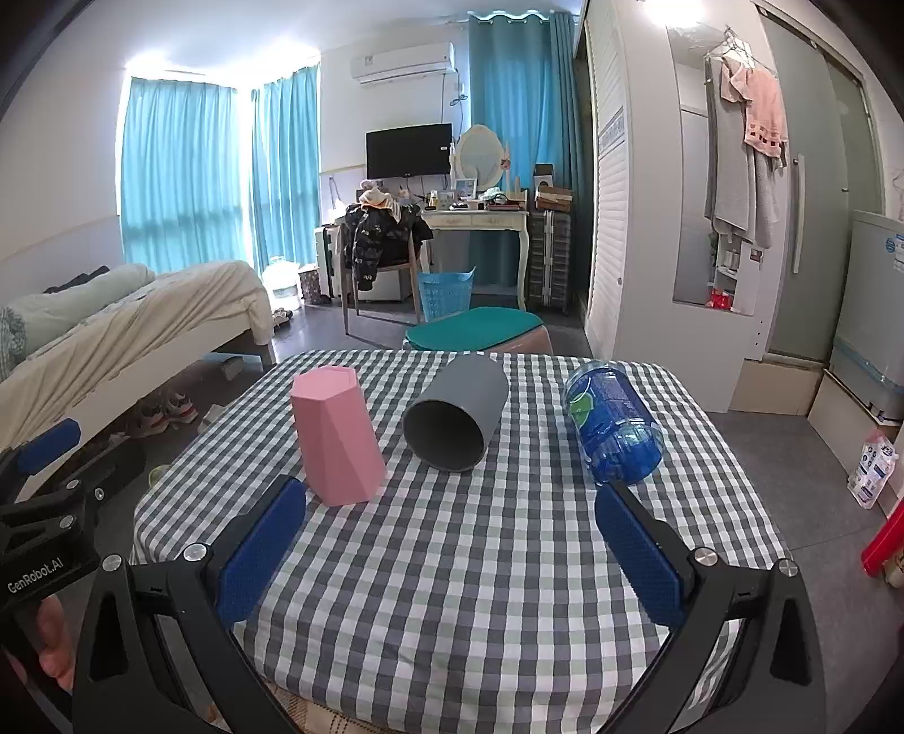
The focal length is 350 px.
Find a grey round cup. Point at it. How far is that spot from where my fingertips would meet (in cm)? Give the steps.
Where the fingertips would meet: at (456, 476), depth ≈ 12.9 cm
Grey round cup: at (450, 424), depth ≈ 33.1 cm
Forward = object depth - fingertip depth = 33.1 - 12.9 = 20.2 cm
Right of the fingertips ≈ -0.4 cm
Down from the fingertips ≈ 0.6 cm
Straight-line distance = sqrt(forward^2 + right^2 + down^2) = sqrt(20.2^2 + (-0.4)^2 + 0.6^2) = 20.2 cm
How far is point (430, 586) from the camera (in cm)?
19.0
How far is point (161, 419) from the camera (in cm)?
113.9
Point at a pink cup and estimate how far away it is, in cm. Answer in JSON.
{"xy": [337, 439], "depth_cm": 22.9}
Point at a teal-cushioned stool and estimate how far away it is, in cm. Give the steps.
Position in the image: (487, 327)
Edges: (413, 327), (546, 331)
Apparent size = sqrt((546 - 413)^2 + (331 - 327)^2) = 133 px
Actual size ≈ 29.1 cm
Distance from the camera = focal length * actual size / apparent size = 350 * 29.1 / 133 = 76.6 cm
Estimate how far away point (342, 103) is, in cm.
226.8
